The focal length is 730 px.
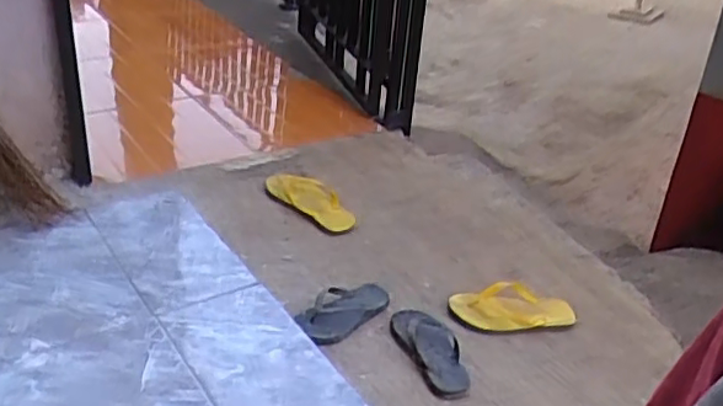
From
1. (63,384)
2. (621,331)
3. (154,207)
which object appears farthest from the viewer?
(154,207)

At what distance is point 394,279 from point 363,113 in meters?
0.805

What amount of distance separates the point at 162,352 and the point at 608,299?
87.8cm

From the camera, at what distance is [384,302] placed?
1379 mm

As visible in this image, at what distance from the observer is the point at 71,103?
1438 mm

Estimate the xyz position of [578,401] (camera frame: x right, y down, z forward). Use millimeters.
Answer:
(367, 335, 1225)

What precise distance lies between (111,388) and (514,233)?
946 millimetres

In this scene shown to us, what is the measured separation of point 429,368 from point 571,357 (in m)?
0.284

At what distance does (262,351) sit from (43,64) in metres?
0.733

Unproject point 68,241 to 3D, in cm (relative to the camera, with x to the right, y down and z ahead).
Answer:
(-57.2, 7.6, 141.4)

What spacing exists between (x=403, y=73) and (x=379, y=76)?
0.072 meters

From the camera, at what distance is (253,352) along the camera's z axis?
1175 mm

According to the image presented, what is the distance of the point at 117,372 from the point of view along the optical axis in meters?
1.113

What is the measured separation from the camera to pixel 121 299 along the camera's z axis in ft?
4.158

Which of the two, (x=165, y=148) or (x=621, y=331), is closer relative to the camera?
(x=621, y=331)

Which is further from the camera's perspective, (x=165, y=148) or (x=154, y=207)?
(x=165, y=148)

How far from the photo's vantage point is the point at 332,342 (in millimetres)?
1275

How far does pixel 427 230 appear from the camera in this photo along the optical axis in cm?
159.9

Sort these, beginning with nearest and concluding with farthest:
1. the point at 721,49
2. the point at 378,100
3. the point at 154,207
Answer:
1. the point at 154,207
2. the point at 378,100
3. the point at 721,49

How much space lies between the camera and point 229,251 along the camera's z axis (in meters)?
1.431

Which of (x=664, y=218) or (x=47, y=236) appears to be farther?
(x=664, y=218)

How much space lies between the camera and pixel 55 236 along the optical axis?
4.651 feet

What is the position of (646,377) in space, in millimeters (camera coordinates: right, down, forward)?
(502, 307, 1278)
